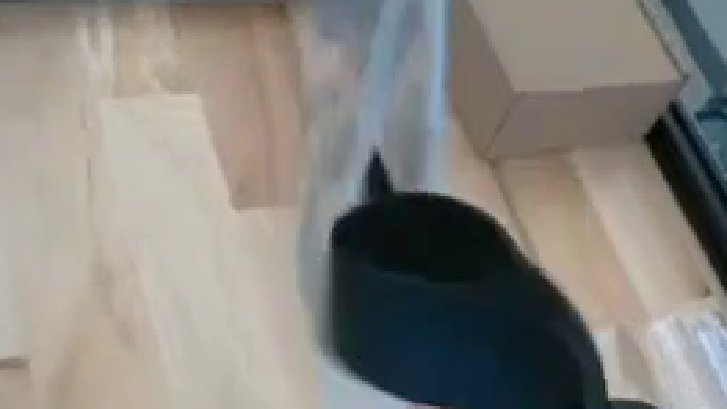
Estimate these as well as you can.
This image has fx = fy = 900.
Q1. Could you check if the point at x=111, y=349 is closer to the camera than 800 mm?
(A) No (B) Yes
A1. B

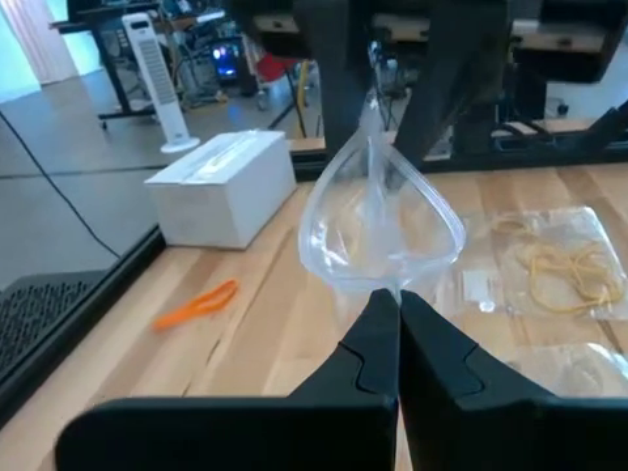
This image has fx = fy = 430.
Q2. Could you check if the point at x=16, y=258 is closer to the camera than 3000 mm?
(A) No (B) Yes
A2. B

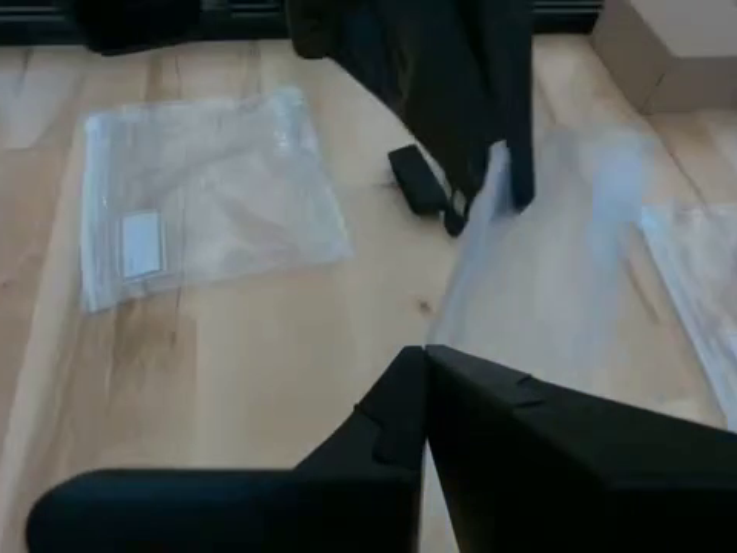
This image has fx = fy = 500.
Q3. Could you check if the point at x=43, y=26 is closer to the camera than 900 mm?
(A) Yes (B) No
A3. A

